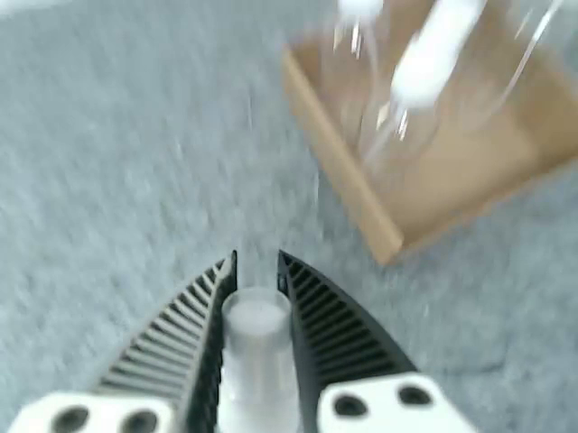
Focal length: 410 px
[request] distance from camera to the point at <132, 242>?
[reply] About 29.9 cm
[request] Of the two, the point at <23, 266> and the point at <415, 389>, which one is farther back?
[reply] The point at <23, 266>
[request] I want to know how far the point at <513, 385> is from the camera.
[reply] About 24.6 cm
[request] Could you check which is nearer to the camera, the point at <492, 152> or the point at <327, 372>?
[reply] The point at <327, 372>
[request] Estimate the camera's range to the point at <141, 225>.
[reply] About 30.3 cm
